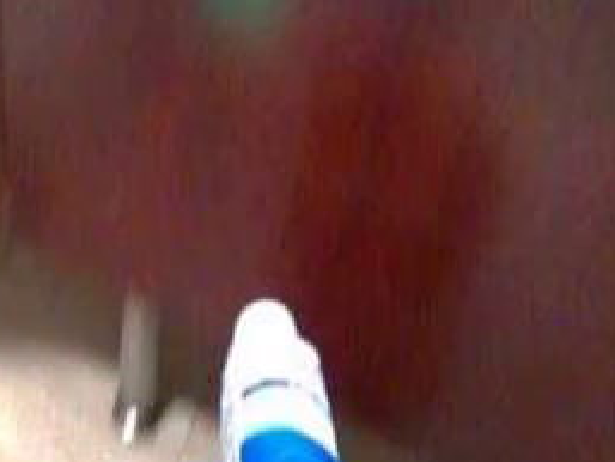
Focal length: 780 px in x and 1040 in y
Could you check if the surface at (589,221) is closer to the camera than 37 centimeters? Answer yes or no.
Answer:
no
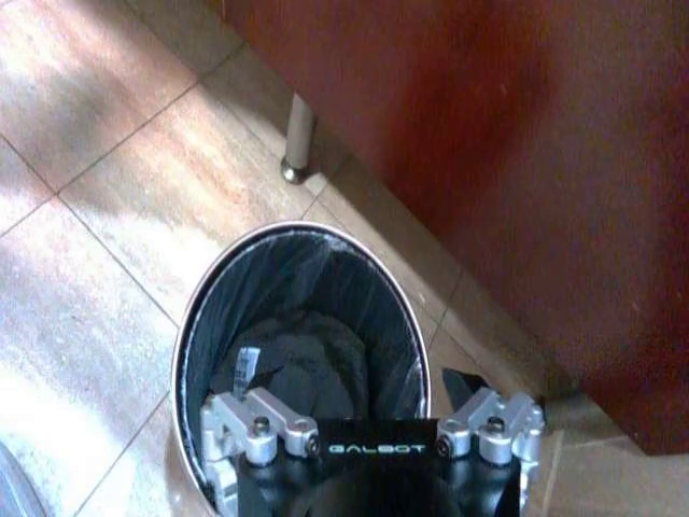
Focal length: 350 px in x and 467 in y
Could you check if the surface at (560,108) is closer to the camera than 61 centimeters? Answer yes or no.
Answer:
yes
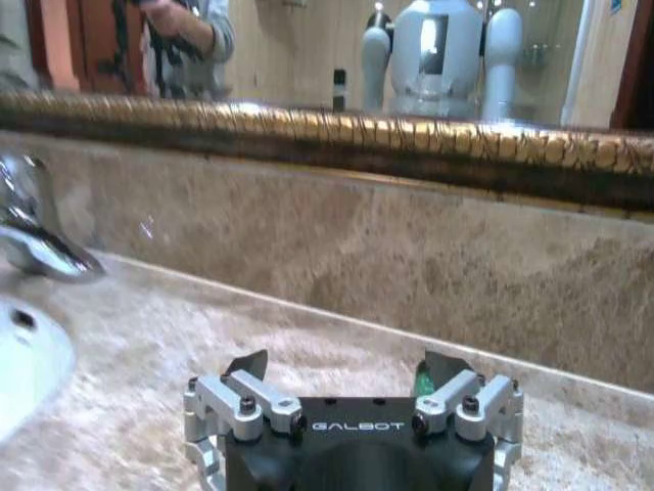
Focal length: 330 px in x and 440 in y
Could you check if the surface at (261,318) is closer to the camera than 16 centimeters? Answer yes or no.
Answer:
no
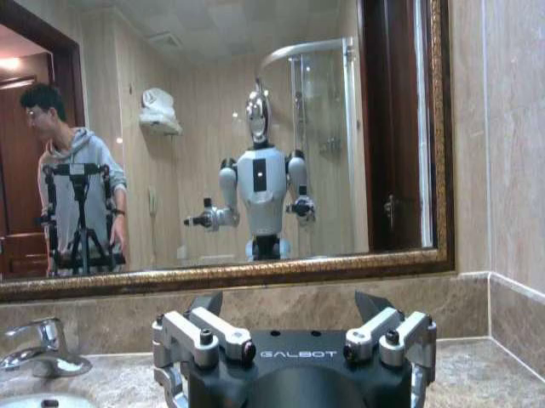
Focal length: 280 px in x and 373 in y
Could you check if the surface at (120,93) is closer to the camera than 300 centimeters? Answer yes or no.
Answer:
yes
